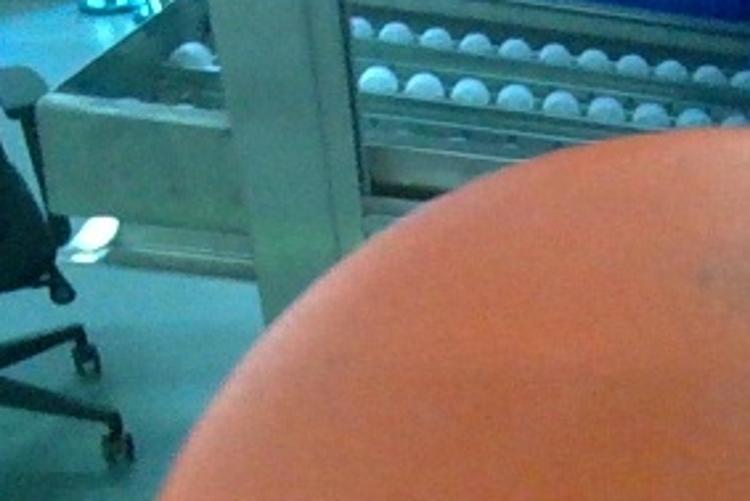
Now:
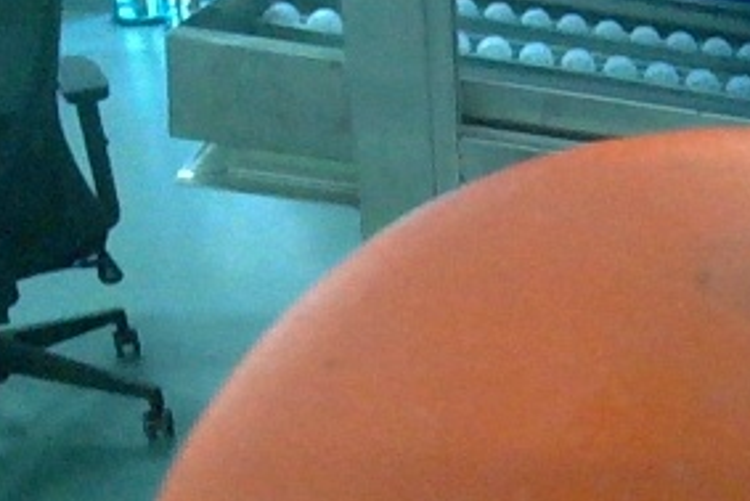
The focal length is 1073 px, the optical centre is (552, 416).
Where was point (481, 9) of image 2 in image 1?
[416, 35]
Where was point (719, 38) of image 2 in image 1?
[673, 60]
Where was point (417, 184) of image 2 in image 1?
[319, 267]
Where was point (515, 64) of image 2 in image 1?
[445, 105]
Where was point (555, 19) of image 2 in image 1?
[496, 44]
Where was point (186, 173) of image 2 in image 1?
[76, 248]
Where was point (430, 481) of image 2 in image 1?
moved
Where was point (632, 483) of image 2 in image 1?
moved
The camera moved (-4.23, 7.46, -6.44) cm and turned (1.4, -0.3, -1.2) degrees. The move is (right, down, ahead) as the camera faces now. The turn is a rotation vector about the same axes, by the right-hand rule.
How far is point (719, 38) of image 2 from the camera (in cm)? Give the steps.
Same point in image 1: (673, 60)
Lens distortion: small
Corrected for the turn = (673, 60) rotated by (-1.4, 0.3, 1.2) degrees = (685, 91)
Disparity in y = 91 − 38 = 53 px
Pixels from centre = 91 − 416 = -325 px
Depth = (focal length × move down − pixels from centre × move ahead) ÷ disparity = (1073 × 7.46 − (-325) × (-6.44)) ÷ 53 = (8004.58 − 2093) ÷ 53 = 5911.58 ÷ 53 = 111.5 cm
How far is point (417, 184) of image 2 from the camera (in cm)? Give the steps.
Same point in image 1: (319, 267)
Lens distortion: small
Corrected for the turn = (319, 267) rotated by (-1.4, 0.3, 1.2) degrees = (328, 289)
Disparity in y = 289 − 184 = 105 px
Pixels from centre = 289 − 416 = -127 px
Depth = (focal length × move down − pixels from centre × move ahead) ÷ disparity = (1073 × 7.46 − (-127) × (-6.44)) ÷ 105 = (8004.58 − 817.88) ÷ 105 = 7186.7 ÷ 105 = 68.4 cm
